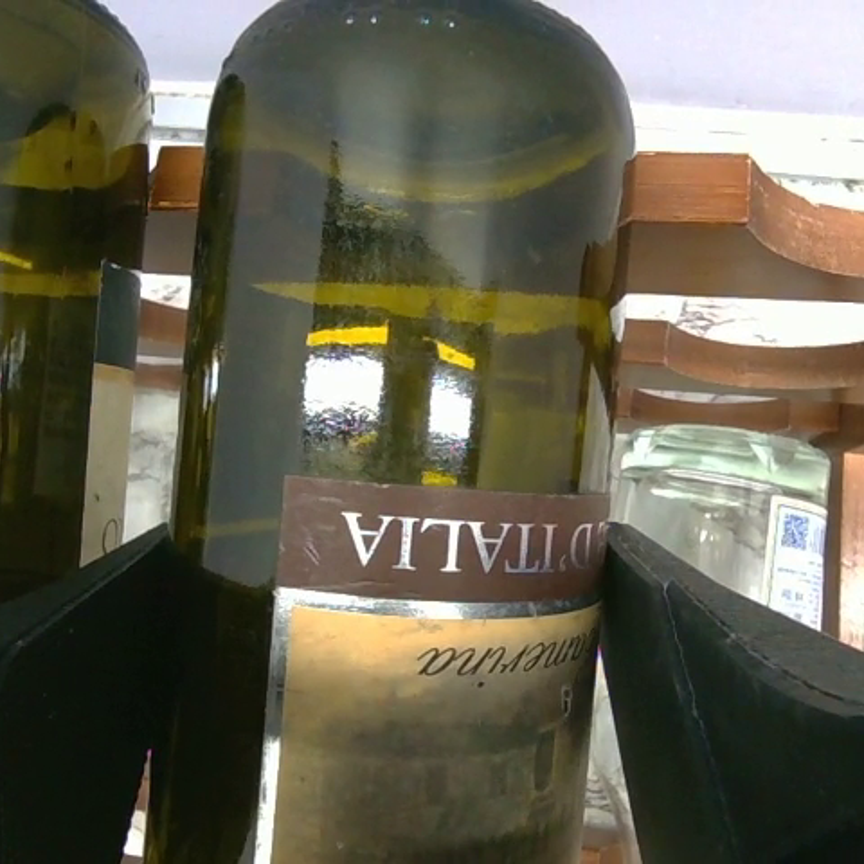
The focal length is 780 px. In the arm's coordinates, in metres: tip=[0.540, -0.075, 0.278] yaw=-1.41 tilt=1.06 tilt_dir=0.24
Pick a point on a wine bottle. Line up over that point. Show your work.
Wine bottle: pixel (396, 432)
Where the gripper would land: (391, 539)
Error right in the image ≈ 0.008 m
Error up in the image ≈ 0.012 m
Image right, in the arm's axes = (cos(yaw), sin(yaw)) = (cos(-1.41), sin(-1.41)) = (0.160, -0.987)
Image up, in the arm's axes = (-sin(yaw), cos(yaw)) = (0.987, 0.160)
Move = error right × image right + error up × image up = 0.008 × (0.160, -0.987) + 0.012 × (0.987, 0.160) = (0.013, -0.006) m
New position = tip + move = (0.540, -0.075) + (0.013, -0.006) = (0.553, -0.081) m
Length of the move = √(0.013² + (-0.006)²) = 0.014 m
Lined up before moving (within 0.02 m)? 0.014 < 0.02, so yes
